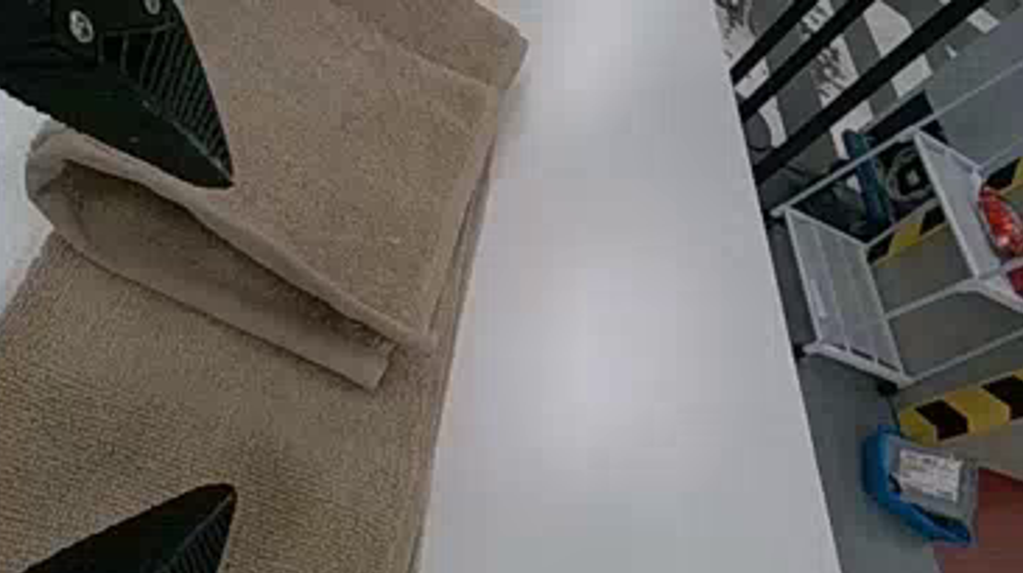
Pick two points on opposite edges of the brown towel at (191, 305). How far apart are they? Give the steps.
Physical size: about 16.4 cm
Opposite edges: (31, 273), (447, 357)
Size in pixels = sqrt((447 - 31)^2 + (357 - 273)^2) = 424 px
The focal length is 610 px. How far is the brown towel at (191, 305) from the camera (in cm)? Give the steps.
Distance = focal length * physical size / size in pixels = 610 * 16.4 / 424 = 23.6 cm
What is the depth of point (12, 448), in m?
0.20
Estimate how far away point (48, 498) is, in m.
0.19
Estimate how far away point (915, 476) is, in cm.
162.2
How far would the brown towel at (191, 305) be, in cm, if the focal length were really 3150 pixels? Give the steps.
Distance = focal length * physical size / size in pixels = 3150 * 16.4 / 424 = 121.8 cm
